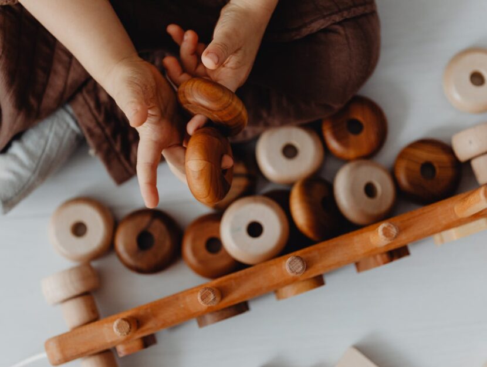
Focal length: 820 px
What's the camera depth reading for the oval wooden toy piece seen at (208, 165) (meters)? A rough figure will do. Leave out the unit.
0.46
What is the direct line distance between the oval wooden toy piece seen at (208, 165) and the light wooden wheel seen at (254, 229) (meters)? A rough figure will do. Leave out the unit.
0.14
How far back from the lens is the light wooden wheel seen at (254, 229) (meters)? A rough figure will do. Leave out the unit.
0.59
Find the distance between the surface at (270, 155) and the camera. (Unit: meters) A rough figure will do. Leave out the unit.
0.61
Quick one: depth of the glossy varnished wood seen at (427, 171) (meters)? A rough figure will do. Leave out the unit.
0.61
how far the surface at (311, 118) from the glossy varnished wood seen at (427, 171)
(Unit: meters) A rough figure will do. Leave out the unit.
0.09
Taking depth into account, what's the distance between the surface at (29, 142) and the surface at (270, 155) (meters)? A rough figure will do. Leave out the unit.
0.18
